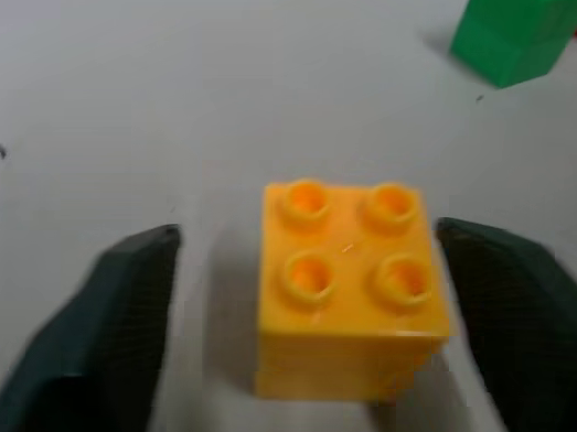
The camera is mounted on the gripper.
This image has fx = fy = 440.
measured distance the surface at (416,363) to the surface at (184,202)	7.7 cm
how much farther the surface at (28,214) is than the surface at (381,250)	3.7 cm
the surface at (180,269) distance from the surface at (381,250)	5.4 cm
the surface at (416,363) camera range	8.0 cm
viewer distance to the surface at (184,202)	12.6 cm
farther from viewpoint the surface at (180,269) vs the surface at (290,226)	the surface at (180,269)
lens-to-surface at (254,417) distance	9.1 cm
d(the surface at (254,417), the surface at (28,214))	8.4 cm
